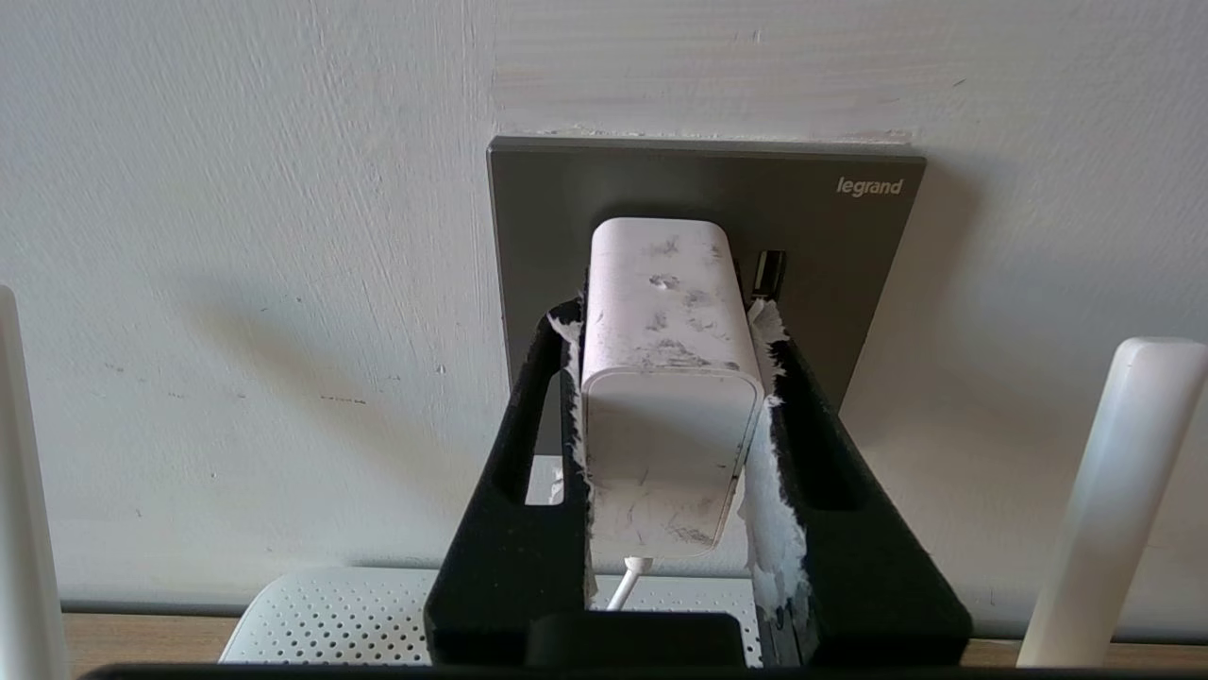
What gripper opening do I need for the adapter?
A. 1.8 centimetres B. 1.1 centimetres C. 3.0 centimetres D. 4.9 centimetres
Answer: C. 3.0 centimetres
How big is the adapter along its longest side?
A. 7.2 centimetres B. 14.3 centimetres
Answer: A. 7.2 centimetres
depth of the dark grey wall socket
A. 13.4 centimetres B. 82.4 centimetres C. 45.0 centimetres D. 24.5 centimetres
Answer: A. 13.4 centimetres
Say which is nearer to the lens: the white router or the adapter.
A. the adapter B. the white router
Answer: A. the adapter
